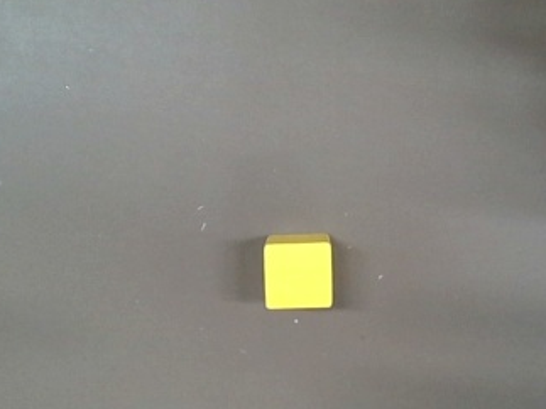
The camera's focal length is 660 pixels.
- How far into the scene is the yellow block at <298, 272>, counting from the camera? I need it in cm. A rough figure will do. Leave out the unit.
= 48
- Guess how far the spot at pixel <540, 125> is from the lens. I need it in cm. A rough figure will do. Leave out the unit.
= 51
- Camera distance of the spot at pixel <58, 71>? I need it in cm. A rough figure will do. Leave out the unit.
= 53
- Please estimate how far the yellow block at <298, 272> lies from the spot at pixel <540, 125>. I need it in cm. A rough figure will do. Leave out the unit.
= 22
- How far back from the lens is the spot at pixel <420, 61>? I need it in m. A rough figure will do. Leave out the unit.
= 0.51
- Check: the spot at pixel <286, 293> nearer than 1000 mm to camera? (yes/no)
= Yes.
